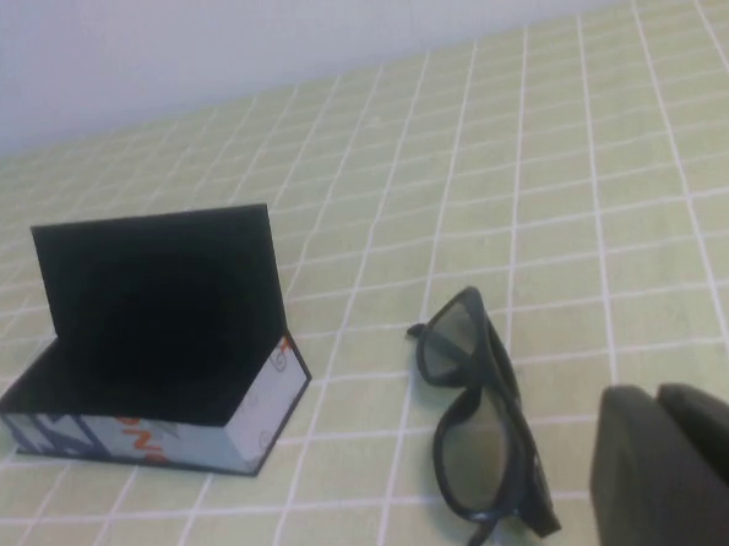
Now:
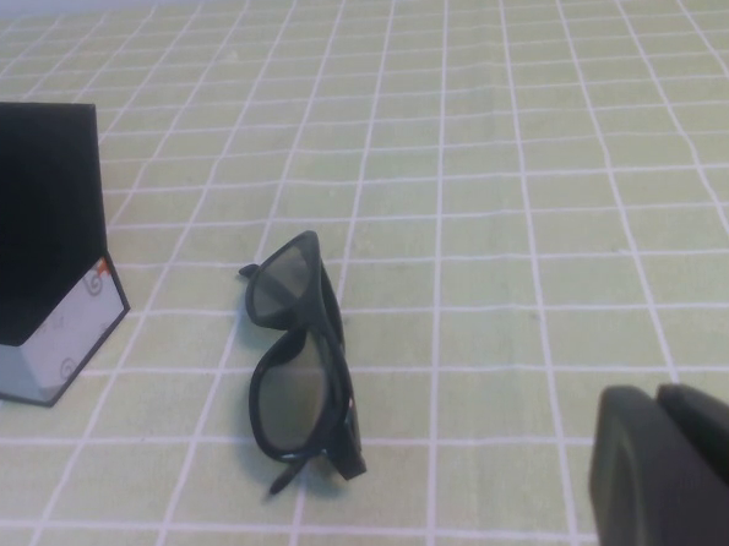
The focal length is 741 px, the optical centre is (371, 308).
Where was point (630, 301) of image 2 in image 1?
out of view
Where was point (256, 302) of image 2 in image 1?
[428, 362]
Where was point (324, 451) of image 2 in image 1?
[515, 511]
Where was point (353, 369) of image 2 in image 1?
[532, 421]
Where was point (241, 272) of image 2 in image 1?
[409, 332]
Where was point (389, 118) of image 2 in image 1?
[535, 157]
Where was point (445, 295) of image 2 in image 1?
[619, 335]
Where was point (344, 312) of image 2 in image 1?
[516, 363]
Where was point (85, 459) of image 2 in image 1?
[290, 526]
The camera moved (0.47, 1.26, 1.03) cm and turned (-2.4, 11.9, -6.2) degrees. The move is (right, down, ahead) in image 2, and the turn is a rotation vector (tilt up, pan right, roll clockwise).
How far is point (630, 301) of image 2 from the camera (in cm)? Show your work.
Same point in image 1: out of view, so can't triangulate
Depth by eye ≈ 35.4 cm
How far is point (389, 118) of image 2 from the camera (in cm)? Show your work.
Same point in image 1: (535, 157)
Lens distortion: small
With the camera's turn undone = (535, 157) rotated by (2.4, -11.9, 6.2) degrees = (396, 139)
Shift in y = 139 − 118 = 21 px
Pixels from centre = 139 − 308 = -169 px
Depth = (focal length × move down − pixels from centre × move ahead) ÷ shift = (741 × 1.26 − (-169) × 1.03) ÷ 21 = (933.66 − (-174.07)) ÷ 21 = 1107.73 ÷ 21 = 52.7 cm
